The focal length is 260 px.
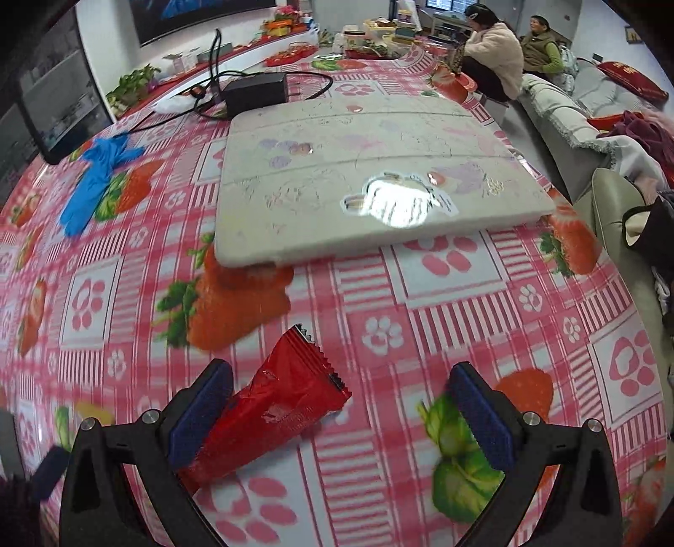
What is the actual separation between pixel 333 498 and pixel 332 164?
7.27 inches

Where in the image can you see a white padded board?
[366, 193]

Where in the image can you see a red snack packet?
[274,417]

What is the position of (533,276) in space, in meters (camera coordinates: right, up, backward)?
(0.124, 0.007, -0.132)

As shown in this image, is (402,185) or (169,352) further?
(402,185)

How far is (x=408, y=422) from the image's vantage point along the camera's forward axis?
10.0 cm

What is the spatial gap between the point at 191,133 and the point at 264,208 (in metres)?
0.181

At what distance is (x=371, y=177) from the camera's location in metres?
0.150

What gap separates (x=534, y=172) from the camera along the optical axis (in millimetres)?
173

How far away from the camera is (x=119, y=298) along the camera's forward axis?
0.409 ft

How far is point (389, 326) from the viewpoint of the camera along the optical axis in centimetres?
12.0

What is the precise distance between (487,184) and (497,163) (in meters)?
0.040

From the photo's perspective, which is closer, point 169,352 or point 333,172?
point 169,352

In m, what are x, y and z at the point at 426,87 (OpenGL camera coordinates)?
(0.114, 0.263, -0.252)

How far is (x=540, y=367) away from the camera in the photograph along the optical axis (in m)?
0.107

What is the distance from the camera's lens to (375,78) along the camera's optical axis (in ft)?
0.857

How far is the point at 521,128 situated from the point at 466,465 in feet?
6.898

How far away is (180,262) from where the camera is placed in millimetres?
136

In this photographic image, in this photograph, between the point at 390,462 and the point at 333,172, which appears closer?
the point at 390,462
